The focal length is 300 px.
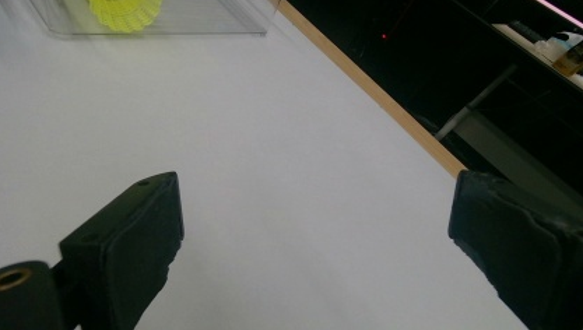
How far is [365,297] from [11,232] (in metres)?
0.22

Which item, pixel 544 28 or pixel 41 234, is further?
pixel 544 28

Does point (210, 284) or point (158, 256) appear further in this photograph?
point (210, 284)

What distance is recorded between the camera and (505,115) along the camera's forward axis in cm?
145.1

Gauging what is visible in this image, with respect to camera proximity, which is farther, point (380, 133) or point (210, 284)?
point (380, 133)

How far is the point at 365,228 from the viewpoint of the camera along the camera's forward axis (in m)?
0.27

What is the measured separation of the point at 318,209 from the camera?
255 millimetres

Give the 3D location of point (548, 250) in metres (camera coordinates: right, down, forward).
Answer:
(0.052, 0.017, 0.061)

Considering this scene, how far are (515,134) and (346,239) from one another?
1.61 metres

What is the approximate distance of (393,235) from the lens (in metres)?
0.28

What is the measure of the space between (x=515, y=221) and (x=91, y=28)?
332 mm

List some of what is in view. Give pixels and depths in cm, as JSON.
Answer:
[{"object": "yellow shuttlecock", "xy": [125, 10], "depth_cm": 27.0}]

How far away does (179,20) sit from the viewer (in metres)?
0.32

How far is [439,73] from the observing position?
162.0cm

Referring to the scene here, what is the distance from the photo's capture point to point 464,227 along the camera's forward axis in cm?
8.7

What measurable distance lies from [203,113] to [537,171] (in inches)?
66.19

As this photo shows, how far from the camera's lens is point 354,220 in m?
0.27

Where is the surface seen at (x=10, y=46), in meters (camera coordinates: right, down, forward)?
(-0.211, -0.089, 0.226)
